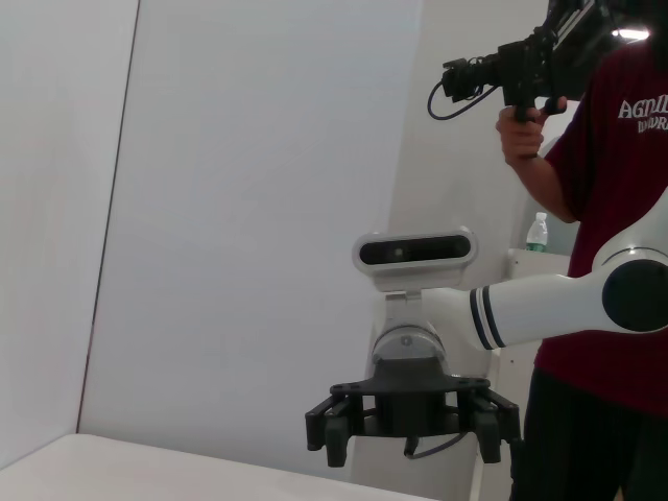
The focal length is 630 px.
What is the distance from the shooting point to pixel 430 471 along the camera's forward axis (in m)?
1.882

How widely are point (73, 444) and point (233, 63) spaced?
0.571 meters

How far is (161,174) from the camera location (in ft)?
3.042

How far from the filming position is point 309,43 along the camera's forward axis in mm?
925

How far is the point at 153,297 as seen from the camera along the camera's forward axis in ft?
3.021

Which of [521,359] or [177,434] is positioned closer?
[177,434]

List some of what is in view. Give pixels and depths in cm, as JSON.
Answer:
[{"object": "dark red shirt", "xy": [605, 209], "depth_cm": 105.5}]

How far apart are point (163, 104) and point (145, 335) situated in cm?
33.5

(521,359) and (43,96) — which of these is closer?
(43,96)

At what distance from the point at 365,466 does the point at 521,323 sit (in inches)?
54.61

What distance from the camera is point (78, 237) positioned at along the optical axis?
33.53 inches

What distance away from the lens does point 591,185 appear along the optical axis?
1.119 meters

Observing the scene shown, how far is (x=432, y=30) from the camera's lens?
6.588 ft

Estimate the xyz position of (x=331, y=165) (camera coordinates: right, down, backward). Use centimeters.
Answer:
(0.6, -12.9, -93.2)

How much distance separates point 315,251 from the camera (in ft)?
3.044

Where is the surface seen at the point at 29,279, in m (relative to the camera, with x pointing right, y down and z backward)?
(-0.346, 0.030, -0.747)

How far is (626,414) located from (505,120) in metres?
0.510

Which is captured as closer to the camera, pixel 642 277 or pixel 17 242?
pixel 642 277
